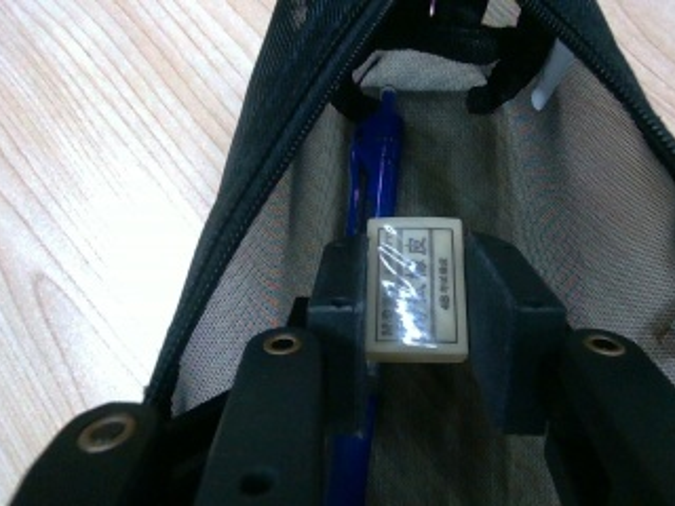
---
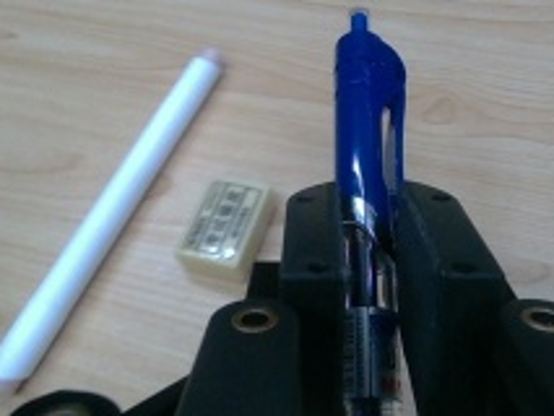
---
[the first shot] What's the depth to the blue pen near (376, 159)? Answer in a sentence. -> It's about 5.7 inches away.
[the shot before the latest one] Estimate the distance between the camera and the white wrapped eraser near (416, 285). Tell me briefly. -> 3.8 inches or so.
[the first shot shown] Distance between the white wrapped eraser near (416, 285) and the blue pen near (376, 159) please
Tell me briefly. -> Roughly 2.4 inches in a straight line.
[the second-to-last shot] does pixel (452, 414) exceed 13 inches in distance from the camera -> No
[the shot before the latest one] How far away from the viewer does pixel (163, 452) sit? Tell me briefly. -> Depth: 2.5 inches.
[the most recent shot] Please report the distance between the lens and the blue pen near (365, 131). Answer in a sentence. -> Its depth is about 4.0 inches.
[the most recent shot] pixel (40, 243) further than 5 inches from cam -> Yes
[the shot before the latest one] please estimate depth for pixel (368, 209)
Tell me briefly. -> Around 5.7 inches.
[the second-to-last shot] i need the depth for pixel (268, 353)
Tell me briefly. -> Maybe 2.8 inches.
